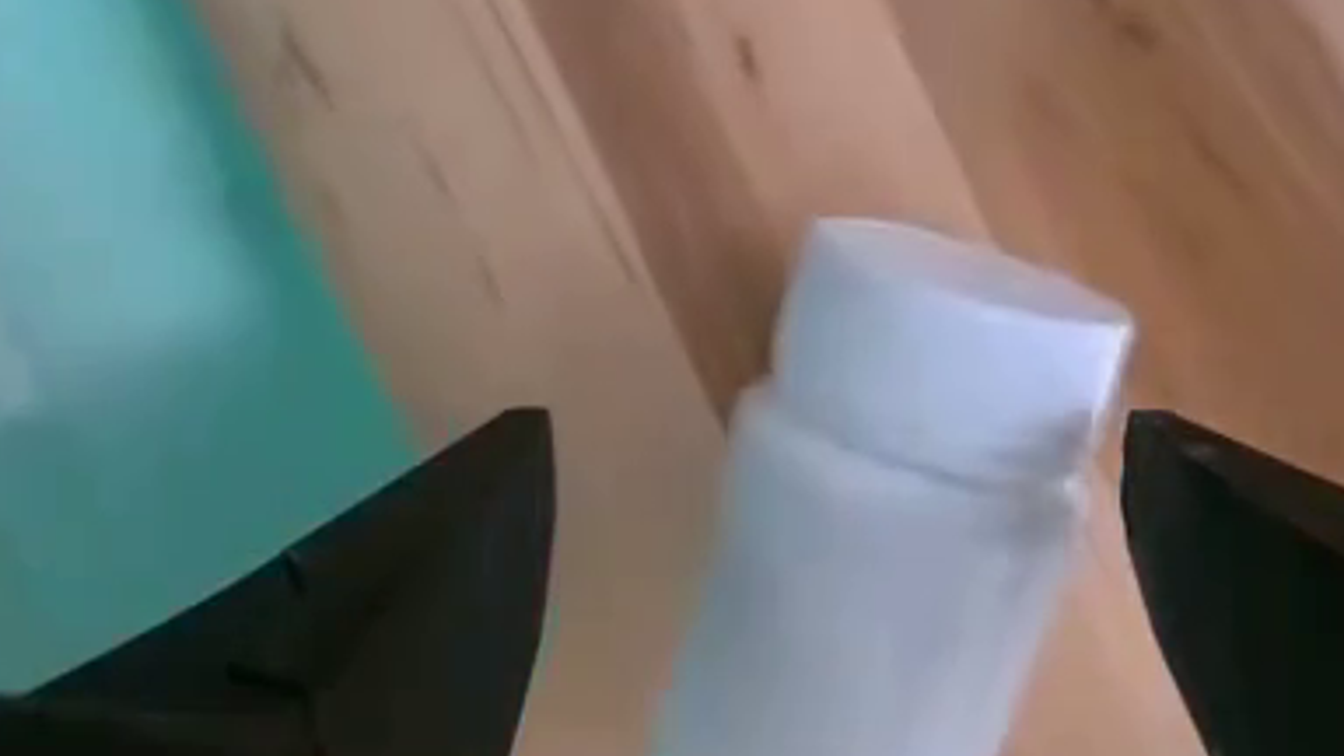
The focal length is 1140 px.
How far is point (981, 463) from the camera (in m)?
0.11
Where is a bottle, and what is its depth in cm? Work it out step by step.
Pixel: (918, 428)
Endpoints: (720, 533), (1048, 617)
Size in pixels = √((1048 − 720)² + (617 − 533)²) = 339 px
Physical size ≈ 3.5 cm
Depth = focal length × physical size / size in pixels = 1140 × 3.5 / 339 = 11.8 cm
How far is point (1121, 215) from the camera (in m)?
0.14
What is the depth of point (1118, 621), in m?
0.14
